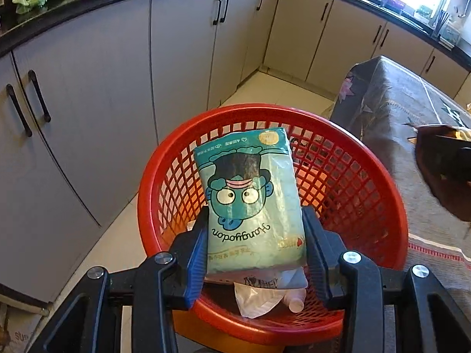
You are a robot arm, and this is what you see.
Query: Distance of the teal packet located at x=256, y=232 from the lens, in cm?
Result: 9.4 centimeters
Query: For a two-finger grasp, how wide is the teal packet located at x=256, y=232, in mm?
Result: 40 millimeters
